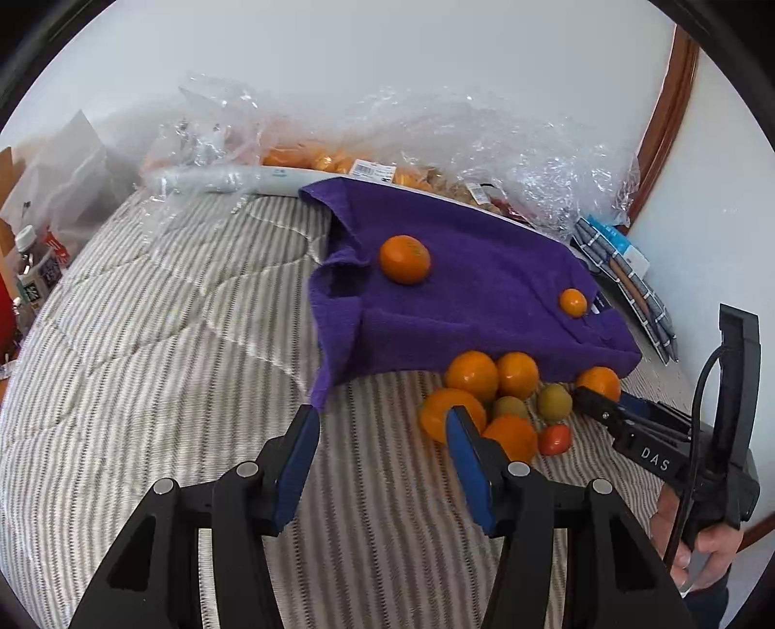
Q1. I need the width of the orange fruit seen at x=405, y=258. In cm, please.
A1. 3.9 cm

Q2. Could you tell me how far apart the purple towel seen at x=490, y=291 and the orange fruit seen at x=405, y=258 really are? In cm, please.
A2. 10.0 cm

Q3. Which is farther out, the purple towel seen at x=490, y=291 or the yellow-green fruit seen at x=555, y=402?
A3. The purple towel

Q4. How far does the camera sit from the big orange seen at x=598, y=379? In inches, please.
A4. 7.3 in

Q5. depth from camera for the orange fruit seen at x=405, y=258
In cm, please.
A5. 21.7 cm

